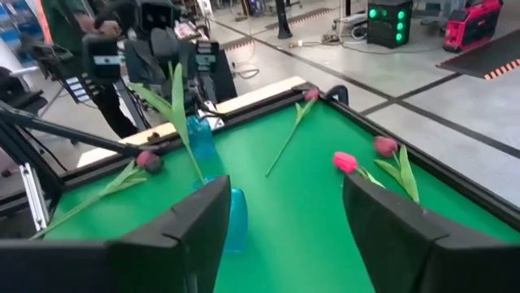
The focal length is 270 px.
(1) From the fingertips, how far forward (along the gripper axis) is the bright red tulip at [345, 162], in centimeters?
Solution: 35.2 cm
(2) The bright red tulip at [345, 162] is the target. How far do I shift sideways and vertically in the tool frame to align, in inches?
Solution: right by 5.9 in / down by 5.8 in
